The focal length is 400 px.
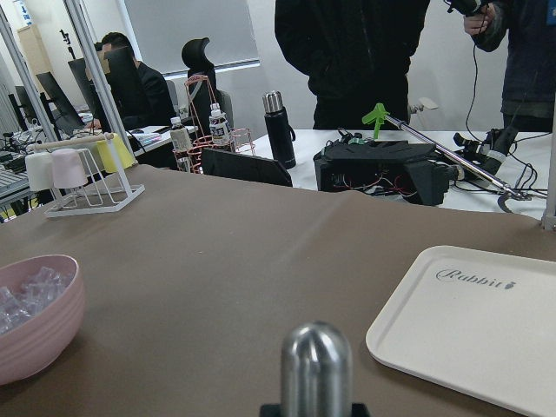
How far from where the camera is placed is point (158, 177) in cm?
115.3

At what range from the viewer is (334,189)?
1005 mm

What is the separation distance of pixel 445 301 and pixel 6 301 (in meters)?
0.572

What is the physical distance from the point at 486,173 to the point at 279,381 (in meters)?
0.689

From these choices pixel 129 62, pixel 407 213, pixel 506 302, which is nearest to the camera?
pixel 506 302

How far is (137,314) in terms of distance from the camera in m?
0.577

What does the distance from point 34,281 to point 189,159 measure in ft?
2.448

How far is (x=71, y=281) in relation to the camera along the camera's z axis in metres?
0.503

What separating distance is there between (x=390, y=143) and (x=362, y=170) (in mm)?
90

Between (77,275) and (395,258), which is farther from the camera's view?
(395,258)

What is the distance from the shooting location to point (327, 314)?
0.493m

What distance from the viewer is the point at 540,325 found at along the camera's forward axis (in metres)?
0.411

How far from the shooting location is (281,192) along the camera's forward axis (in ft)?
2.845

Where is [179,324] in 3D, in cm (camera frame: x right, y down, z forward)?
(-13.3, 15.7, 53.7)

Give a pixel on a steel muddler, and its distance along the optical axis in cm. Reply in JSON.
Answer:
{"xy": [317, 366], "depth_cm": 13.0}

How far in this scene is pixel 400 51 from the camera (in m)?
1.506

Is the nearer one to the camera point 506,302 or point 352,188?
point 506,302

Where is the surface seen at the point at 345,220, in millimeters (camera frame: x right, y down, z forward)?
(115, 23, 697)
